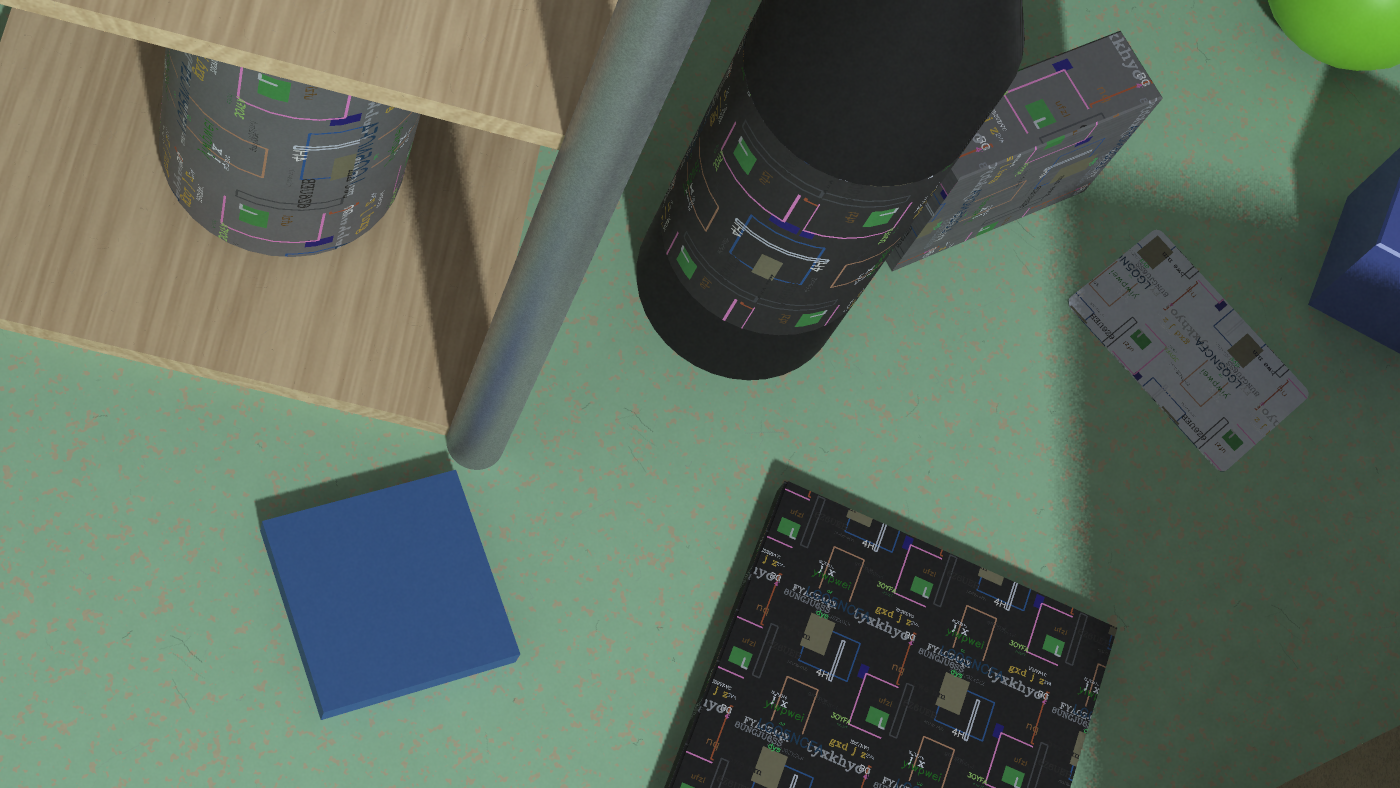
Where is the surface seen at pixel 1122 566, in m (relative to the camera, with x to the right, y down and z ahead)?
(0.151, 0.062, 0.846)

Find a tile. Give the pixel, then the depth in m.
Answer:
[388, 593], 0.766 m

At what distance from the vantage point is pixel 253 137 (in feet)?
2.383

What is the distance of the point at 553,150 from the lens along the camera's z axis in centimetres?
85.5

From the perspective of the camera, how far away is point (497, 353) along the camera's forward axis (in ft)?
2.357

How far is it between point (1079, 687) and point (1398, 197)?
0.731 feet

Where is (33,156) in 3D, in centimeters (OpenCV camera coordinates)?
(-22.5, -8.0, 79.6)

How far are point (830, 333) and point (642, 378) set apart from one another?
68mm

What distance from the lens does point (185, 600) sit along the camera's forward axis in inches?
29.88

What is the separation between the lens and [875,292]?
865mm

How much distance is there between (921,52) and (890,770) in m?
0.254

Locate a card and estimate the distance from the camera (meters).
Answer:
(1188,349), 0.887 meters

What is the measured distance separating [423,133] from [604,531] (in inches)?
6.18

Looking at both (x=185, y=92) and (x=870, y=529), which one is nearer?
(x=185, y=92)

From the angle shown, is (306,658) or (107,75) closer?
(306,658)

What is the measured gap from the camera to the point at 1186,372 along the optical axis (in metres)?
0.883

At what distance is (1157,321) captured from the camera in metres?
0.888

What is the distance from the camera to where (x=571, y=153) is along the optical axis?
0.607 meters

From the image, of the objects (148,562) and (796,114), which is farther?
(148,562)
